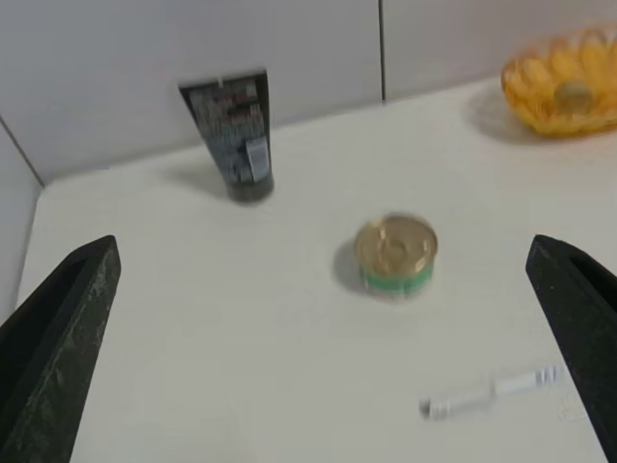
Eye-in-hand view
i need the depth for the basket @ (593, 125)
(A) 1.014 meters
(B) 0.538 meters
(B)
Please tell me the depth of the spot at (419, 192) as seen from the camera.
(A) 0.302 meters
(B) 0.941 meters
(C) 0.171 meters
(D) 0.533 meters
(D)
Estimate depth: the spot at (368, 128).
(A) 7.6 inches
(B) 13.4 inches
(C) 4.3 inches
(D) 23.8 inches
(D)
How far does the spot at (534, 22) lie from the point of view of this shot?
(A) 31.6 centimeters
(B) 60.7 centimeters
(B)
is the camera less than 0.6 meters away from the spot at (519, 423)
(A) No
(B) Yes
(B)
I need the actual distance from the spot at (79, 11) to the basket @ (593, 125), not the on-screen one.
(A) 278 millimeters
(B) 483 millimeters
(B)
